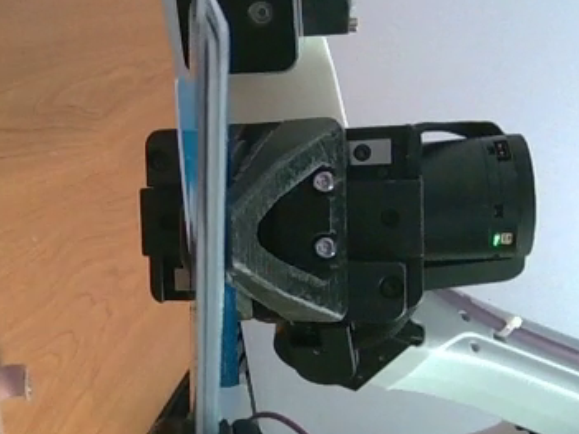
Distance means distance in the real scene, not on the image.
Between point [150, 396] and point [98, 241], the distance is 0.171 m.
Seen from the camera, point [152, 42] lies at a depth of 0.706 m.
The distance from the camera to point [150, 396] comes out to 0.611 m.
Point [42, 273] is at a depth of 0.451 m.
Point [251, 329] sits 0.910 m from the camera.
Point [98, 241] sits 0.540 m from the camera.
